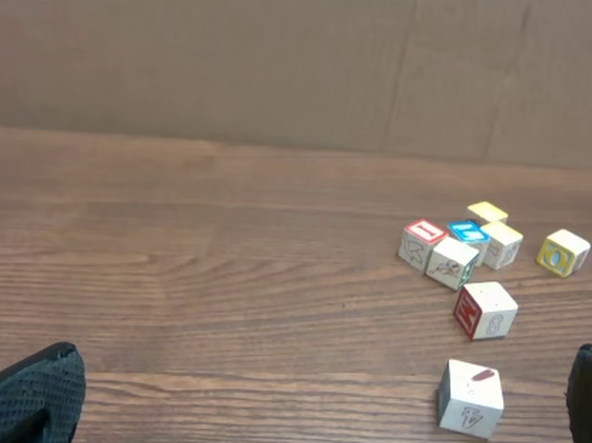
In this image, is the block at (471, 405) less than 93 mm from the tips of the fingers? No
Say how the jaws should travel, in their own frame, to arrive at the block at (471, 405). Right by 87 mm; down by 146 mm; forward by 116 mm
